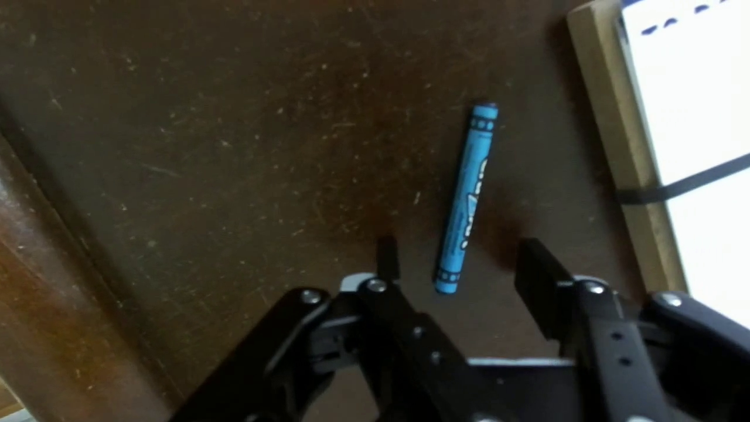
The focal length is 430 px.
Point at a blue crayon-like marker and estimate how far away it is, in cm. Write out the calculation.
Pixel: (466, 198)
Opposite edges: (444, 293), (486, 103)
Apparent size = √((486 - 444)² + (293 - 103)²) = 195 px
True size ≈ 7.6 cm
Distance = focal length × true size / apparent size = 430 × 7.6 / 195 = 16.8 cm
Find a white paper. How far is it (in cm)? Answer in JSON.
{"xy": [696, 111], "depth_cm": 13.9}
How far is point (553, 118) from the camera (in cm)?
16.0
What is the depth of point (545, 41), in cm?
15.2
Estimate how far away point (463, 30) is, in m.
0.15
